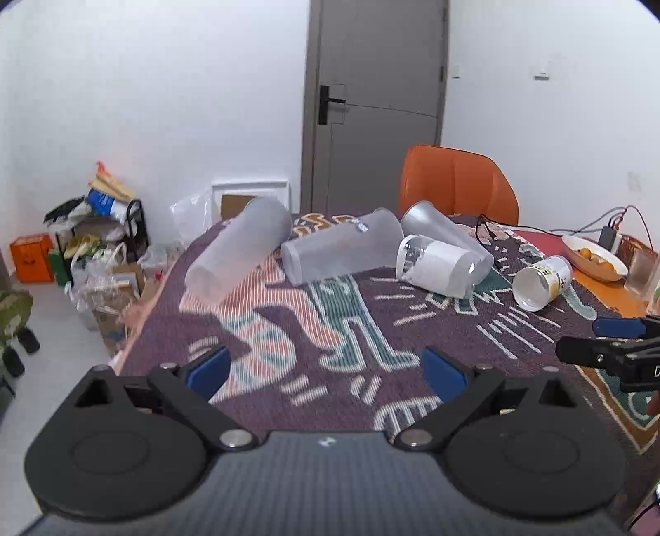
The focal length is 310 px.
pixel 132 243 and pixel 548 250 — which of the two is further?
pixel 132 243

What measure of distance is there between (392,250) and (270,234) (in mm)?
174

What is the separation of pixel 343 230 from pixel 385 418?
24.6 centimetres

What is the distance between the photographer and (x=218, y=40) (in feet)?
4.140

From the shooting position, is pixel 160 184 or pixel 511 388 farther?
pixel 160 184

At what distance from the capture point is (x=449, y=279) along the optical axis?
1.191 feet

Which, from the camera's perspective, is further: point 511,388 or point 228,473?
point 511,388

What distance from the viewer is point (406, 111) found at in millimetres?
1656

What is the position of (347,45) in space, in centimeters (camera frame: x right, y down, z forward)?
(12.0, -132.3, 140.4)

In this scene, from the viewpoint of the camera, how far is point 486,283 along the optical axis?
16.79 inches

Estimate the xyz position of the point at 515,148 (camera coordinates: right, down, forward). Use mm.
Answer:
(874, -592, 1145)

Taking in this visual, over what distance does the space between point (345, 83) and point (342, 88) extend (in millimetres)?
31

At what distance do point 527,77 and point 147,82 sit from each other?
6.437 ft

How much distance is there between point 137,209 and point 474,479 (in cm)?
193.9

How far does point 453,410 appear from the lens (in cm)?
7.1

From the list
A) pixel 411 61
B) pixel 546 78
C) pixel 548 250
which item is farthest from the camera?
pixel 411 61

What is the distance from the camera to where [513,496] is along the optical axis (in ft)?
0.120

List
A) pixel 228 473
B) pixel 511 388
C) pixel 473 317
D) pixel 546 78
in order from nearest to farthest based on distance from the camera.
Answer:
pixel 228 473 < pixel 511 388 < pixel 473 317 < pixel 546 78

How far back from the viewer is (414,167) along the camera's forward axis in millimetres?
859

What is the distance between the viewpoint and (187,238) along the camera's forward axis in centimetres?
158.1

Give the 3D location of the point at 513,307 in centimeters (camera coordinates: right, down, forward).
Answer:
(26.0, 4.4, 37.3)

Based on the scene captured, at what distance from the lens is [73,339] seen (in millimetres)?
1173

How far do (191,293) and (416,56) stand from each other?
1.914m
